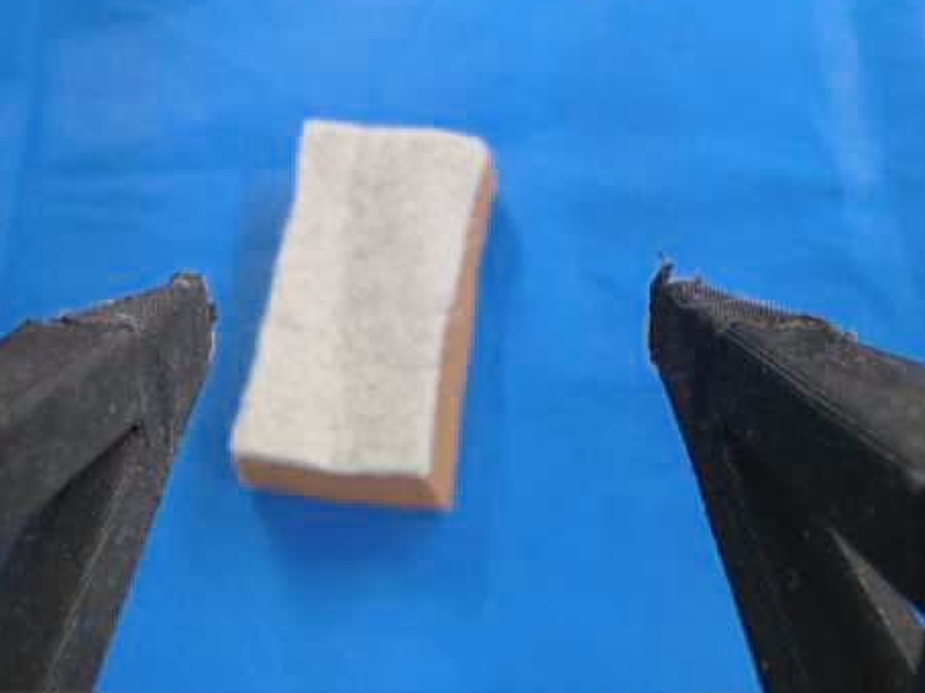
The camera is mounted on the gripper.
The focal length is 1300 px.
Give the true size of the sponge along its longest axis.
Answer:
10.6cm.
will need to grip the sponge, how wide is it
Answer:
5.7cm.
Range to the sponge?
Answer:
34.8cm.
